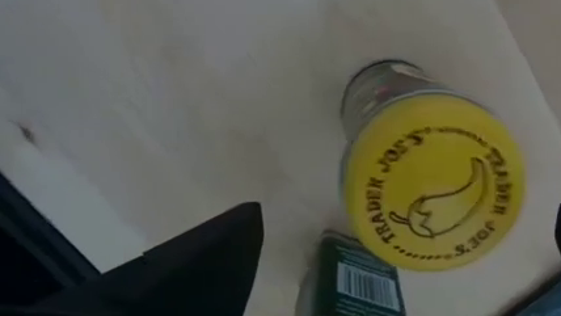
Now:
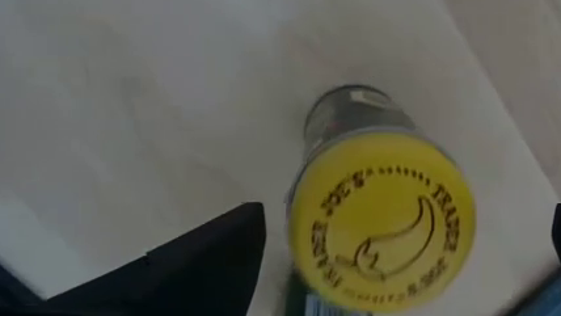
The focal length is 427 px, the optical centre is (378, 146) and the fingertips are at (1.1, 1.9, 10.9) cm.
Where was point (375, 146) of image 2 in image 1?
[432, 107]
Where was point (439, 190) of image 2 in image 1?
[492, 153]
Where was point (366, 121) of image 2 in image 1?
[417, 87]
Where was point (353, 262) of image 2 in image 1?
[405, 219]
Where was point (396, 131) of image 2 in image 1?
[452, 94]
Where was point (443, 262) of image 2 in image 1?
[491, 225]
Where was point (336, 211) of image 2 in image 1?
[393, 168]
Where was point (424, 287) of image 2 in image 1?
[470, 249]
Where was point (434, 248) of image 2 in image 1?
[484, 210]
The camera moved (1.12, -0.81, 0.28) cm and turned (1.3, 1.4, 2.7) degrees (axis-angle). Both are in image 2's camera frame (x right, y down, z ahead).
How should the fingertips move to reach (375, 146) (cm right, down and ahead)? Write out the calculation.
Same point in image 1: (432, 107)
Lens distortion: small
Corrected for the turn = (432, 107) rotated by (-1.3, -1.4, -2.7) degrees = (420, 115)
Parallax in x = 420 - 375 = 45 px
Pixels from centre = 420 - 378 = 42 px
Depth = (focal length × move right - pixels from centre × move ahead) / parallax = (427 × 1.12 - 42 × 0.28) / 45 = (478.24 - 11.76) / 45 = 466.48 / 45 = 10.4 cm
Right of the camera = (x - centre x) × depth / focal length = (375 - 378) × 10.4 / 427 = -0.1 cm
Down from the camera = (y - centre y) × depth / focal length = (146 - 146) × 10.4 / 427 = 0.0 cm
Offset = (right, down, depth) - fingertips = (-0.1, 0.0, 10.4) - (1.1, 1.9, 10.9) = (-1.2, -1.9, -0.5) cm
Between the fingers? no
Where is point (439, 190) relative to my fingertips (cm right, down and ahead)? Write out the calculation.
Same point in image 1: (492, 153)
Lens distortion: small
Corrected for the turn = (492, 153) rotated by (-1.3, -1.4, -2.7) degrees = (481, 158)
Parallax in x = 481 - 439 = 42 px
Pixels from centre = 481 - 378 = 103 px
Depth = (focal length × move right - pixels from centre × move ahead) / parallax = (427 × 1.12 - 103 × 0.28) / 42 = (478.24 - 28.84) / 42 = 449.4 / 42 = 10.7 cm
Right of the camera = (x - centre x) × depth / focal length = (439 - 378) × 10.7 / 427 = 1.5 cm
Down from the camera = (y - centre y) × depth / focal length = (190 - 146) × 10.7 / 427 = 1.1 cm
Offset = (right, down, depth) - fingertips = (1.5, 1.1, 10.7) - (1.1, 1.9, 10.9) = (0.4, -0.8, -0.2) cm
Between the fingers? yes
